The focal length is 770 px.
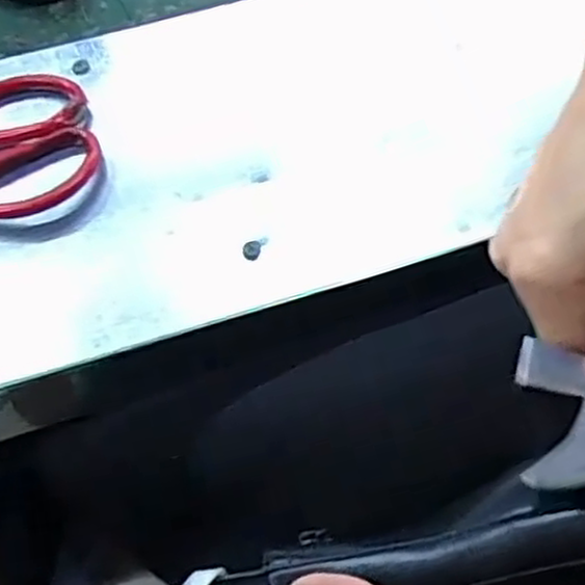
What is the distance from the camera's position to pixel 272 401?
424 millimetres

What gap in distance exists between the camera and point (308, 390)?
425 millimetres

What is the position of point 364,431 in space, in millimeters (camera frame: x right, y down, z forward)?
(39, 74, 429)

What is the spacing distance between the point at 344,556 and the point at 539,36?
1.513 feet

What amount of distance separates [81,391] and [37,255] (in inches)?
3.13

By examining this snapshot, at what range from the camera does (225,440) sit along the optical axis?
0.422 m

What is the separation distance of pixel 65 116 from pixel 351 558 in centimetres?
32.3

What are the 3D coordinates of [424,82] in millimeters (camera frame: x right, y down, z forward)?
(100, -159, 574)

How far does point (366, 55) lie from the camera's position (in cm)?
55.5

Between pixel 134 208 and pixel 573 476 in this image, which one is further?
pixel 134 208

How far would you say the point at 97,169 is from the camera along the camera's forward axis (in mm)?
456

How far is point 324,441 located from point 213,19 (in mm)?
289

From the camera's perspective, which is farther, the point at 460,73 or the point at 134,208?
the point at 460,73

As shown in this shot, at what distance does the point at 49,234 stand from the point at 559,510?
1.021ft

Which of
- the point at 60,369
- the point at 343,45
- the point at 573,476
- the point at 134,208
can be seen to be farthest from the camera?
the point at 343,45

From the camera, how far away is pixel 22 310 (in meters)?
0.417

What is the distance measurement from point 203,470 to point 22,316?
126 mm

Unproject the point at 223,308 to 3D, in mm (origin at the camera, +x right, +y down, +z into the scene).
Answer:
(-36, 8, 412)

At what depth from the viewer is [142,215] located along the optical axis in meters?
0.441

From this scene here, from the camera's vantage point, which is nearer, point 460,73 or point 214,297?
point 214,297

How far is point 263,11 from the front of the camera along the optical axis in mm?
519

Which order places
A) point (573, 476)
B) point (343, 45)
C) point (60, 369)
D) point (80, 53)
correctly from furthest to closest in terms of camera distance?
point (343, 45) → point (80, 53) → point (60, 369) → point (573, 476)

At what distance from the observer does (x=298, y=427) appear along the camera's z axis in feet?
1.398
